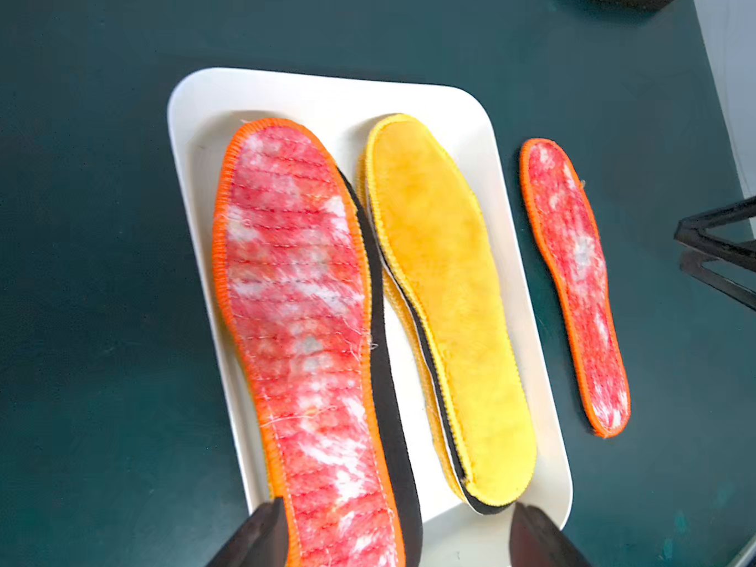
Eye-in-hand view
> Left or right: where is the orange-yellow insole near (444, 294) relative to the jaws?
Right.
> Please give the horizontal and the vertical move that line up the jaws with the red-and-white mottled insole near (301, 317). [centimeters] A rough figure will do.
5 cm to the left, then 1 cm up.
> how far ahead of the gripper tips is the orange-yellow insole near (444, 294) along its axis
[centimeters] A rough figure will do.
~14 cm.
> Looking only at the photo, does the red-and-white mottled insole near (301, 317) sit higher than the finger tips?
Yes.
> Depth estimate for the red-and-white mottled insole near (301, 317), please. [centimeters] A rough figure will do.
~18 cm.
